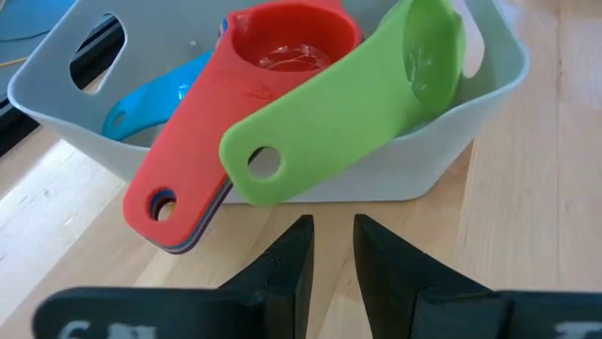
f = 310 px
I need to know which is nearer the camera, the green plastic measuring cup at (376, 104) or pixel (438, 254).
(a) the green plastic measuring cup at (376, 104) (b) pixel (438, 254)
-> a
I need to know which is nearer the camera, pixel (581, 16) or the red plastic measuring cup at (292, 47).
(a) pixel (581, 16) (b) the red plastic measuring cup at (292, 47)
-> b
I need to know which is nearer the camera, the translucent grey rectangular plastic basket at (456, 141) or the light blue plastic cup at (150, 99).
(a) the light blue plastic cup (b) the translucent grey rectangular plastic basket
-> b
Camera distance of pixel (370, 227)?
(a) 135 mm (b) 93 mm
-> b
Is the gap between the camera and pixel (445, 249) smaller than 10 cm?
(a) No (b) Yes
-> a
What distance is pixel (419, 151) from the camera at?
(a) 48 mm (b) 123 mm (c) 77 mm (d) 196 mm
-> b
